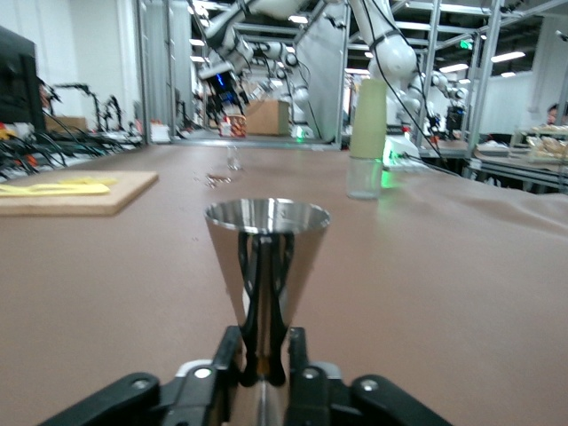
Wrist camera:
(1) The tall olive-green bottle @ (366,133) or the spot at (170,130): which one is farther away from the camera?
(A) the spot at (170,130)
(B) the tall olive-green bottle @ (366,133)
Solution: (A)
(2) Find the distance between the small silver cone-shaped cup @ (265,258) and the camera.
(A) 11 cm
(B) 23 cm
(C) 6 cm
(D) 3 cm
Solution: (A)
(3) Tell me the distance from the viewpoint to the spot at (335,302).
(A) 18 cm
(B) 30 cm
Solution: (B)
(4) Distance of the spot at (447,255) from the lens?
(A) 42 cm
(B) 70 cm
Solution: (A)
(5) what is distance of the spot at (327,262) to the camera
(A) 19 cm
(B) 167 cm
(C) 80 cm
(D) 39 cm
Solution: (D)
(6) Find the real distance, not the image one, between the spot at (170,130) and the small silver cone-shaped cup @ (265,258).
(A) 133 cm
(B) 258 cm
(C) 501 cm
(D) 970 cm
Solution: (B)
